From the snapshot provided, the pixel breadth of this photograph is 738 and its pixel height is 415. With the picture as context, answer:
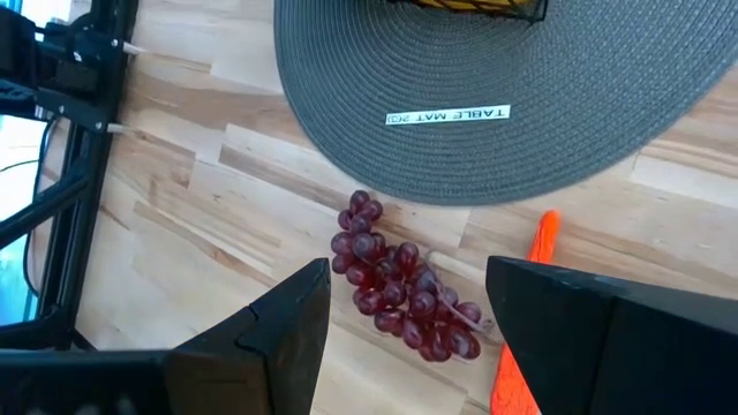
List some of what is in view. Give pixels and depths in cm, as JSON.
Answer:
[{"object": "orange carrot", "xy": [510, 386], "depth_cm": 25.3}]

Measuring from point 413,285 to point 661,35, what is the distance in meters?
0.22

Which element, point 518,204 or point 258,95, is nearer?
point 518,204

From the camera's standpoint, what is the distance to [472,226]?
0.28 m

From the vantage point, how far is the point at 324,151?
341 millimetres

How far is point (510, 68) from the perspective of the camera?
10.47 inches

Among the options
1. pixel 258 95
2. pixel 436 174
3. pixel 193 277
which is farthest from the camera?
pixel 193 277

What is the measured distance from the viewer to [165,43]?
461 millimetres

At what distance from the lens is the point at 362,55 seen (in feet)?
1.06

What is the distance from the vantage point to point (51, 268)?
1.786 feet

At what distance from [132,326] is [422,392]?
40.3 cm

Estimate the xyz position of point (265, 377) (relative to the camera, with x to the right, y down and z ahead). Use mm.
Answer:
(-18, 28, 61)

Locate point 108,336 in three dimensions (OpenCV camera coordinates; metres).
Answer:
(-0.370, 0.175, 0.508)

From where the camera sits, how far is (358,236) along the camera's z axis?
0.888 ft

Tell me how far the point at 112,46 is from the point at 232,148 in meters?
0.24

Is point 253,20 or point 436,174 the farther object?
point 253,20

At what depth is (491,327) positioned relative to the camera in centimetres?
26.9

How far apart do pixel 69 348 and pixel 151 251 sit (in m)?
0.25
